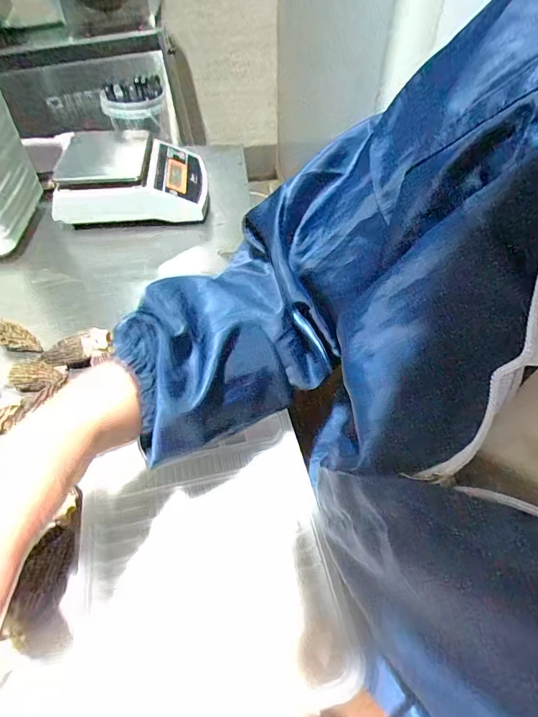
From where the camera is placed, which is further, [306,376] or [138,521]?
[138,521]

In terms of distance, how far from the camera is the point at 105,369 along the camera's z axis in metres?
0.268

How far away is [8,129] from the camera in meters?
0.672

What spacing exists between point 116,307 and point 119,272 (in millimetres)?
166

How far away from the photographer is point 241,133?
215.5 cm

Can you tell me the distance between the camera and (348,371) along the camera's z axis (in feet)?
0.738

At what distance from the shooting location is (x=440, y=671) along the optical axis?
0.613 ft

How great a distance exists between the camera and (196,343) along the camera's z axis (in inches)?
10.89

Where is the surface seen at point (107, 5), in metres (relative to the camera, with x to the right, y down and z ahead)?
(-0.435, -0.955, 1.087)

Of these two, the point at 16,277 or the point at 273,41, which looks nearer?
the point at 16,277

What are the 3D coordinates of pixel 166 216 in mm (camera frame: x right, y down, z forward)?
(-178, -245, 695)

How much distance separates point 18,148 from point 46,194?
81 mm

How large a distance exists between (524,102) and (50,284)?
2.016 ft

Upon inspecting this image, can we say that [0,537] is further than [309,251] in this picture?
No

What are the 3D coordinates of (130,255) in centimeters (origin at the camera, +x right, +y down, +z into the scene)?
(-24.2, -18.0, 70.2)

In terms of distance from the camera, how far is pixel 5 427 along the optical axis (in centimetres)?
42.7

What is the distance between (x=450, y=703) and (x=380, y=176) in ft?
0.906

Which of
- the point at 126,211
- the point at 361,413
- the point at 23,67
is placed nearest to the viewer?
the point at 361,413

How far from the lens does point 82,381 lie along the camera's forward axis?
0.261 meters

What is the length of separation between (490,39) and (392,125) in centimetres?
6.7

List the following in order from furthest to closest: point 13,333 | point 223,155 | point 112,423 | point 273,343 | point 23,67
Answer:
1. point 23,67
2. point 223,155
3. point 13,333
4. point 273,343
5. point 112,423

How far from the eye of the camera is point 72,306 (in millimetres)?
577

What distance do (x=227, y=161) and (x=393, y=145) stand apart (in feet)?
2.491
